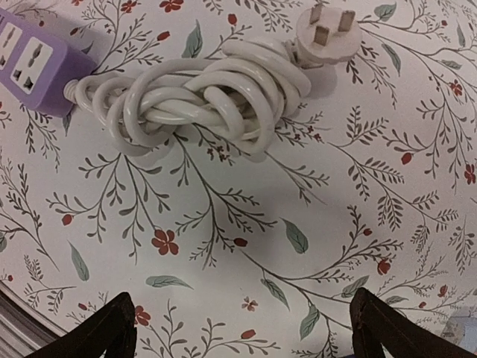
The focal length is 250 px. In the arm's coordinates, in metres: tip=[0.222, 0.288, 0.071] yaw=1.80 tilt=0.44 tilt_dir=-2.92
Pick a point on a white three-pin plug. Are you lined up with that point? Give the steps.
White three-pin plug: pixel (328, 31)
Where the gripper would land: (241, 261)
Gap right in the picture ≈ 0.043 m
Gap up in the picture ≈ 0.120 m
Picture right, in the arm's axes = (cos(yaw), sin(yaw)) = (cos(1.80), sin(1.80)) = (-0.227, 0.974)
Picture up, in the arm's axes = (-sin(yaw), cos(yaw)) = (-0.974, -0.227)
Move = gap right · picture right + gap up · picture up = 0.043 · (-0.227, 0.974) + 0.120 · (-0.974, -0.227) = (-0.127, 0.015) m
Target = tip + move = (0.222, 0.288) + (-0.127, 0.015) = (0.095, 0.303) m
Length of the move = √((-0.127)² + 0.015²) = 0.128 m
Lined up (within 0.02 m)? 0.128 ≥ 0.02, so no
